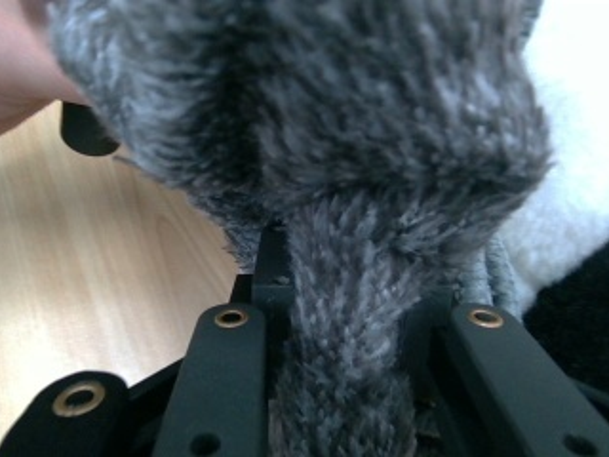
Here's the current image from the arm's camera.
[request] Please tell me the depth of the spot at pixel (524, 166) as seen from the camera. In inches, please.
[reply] 2.4 inches
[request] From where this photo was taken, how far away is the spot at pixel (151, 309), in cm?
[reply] 19.3 centimetres
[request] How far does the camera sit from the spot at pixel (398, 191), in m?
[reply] 0.067 metres
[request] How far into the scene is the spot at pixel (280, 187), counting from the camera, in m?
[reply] 0.073 metres
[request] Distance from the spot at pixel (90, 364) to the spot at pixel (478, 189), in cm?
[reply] 18.6 centimetres
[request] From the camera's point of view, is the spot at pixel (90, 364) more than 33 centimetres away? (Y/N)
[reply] N
